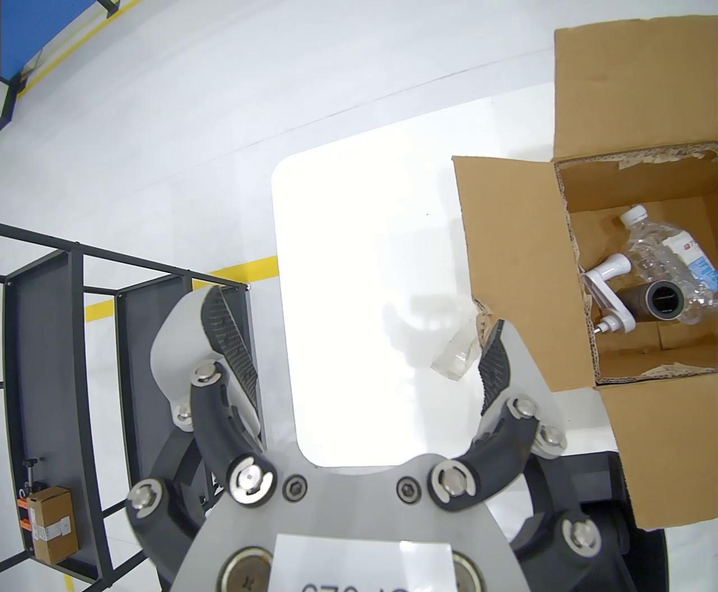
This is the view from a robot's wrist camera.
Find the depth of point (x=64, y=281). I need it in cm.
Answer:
61.8 centimeters.
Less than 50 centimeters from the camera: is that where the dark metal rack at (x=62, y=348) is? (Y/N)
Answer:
N.
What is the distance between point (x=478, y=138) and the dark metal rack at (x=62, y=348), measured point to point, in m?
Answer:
1.003 meters.
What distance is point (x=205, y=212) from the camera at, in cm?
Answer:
135.5 centimeters.
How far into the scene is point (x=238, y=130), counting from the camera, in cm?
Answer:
136.5 centimeters.
